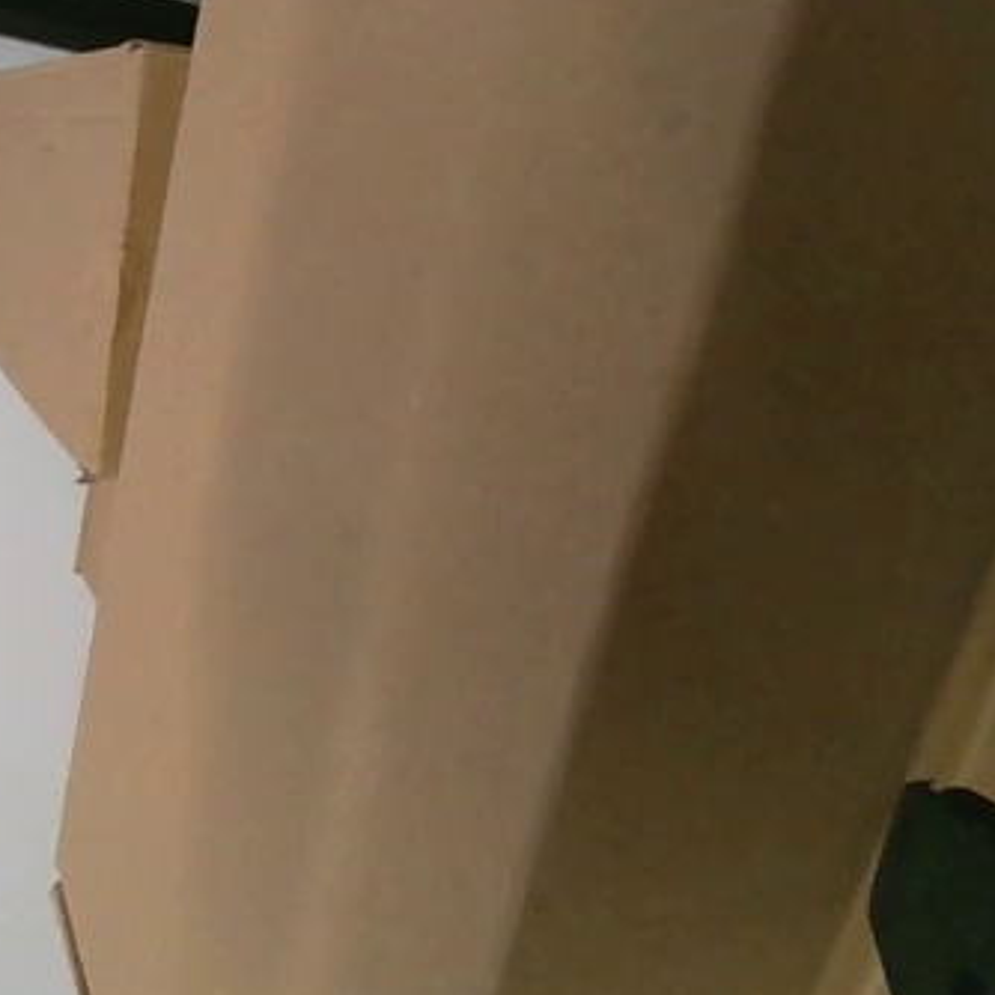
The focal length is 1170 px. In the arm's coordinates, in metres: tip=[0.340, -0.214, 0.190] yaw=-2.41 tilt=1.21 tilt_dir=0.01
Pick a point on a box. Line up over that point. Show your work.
Box: pixel (78, 132)
Spot straight below the gripper: (565, 844)
Gap right in the picture ≈ -0.166 m
Gap up in the picture ≈ 0.146 m
Picture right, in the arm's axes = (cos(yaw), sin(yaw)) = (cos(-2.41), sin(-2.41)) = (-0.744, -0.668)
Picture up, in the arm's axes = (-sin(yaw), cos(yaw)) = (0.668, -0.744)
Move = gap right * picture right + gap up * picture up = -0.166 * (-0.744, -0.668) + 0.146 * (0.668, -0.744) = (0.221, 0.002) m
Target = tip + move = (0.340, -0.214) + (0.221, 0.002) = (0.561, -0.212) m
Distance to move = sqrt(0.221^2 + 0.002^2) = 0.221 m
Lined up before moving (within 0.02 m)? 0.221 >= 0.02, so no
